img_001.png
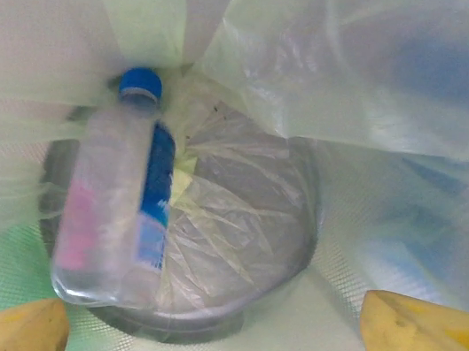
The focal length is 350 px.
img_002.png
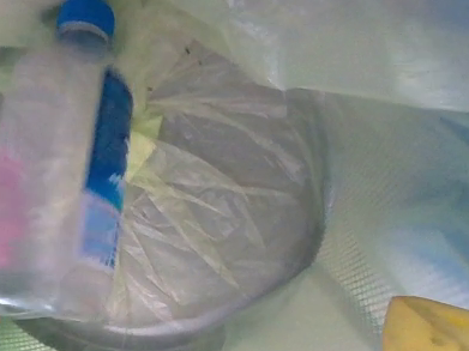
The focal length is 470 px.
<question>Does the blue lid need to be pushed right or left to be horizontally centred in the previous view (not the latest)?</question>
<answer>right</answer>
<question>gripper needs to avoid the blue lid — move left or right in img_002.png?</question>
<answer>right</answer>
